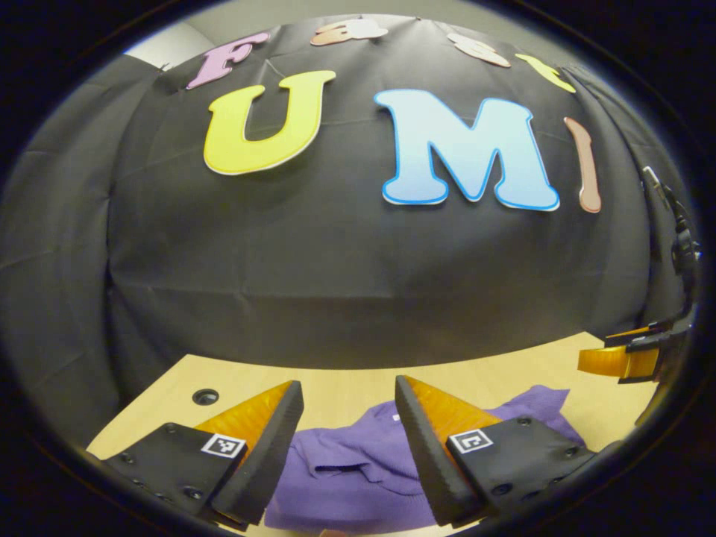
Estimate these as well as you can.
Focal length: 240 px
Prompt: Is it point (x=177, y=267) or point (x=336, y=105) that's farther from the camera?
Response: point (x=177, y=267)

Prompt: Is it point (x=313, y=224) or point (x=380, y=452) that's farther from the camera?
Response: point (x=313, y=224)

Prompt: Checking: how far is the black booth cloth at pixel (x=345, y=253) from my camera right now, in millimetres? No need to be exact. Leave out the unit.
Response: 459

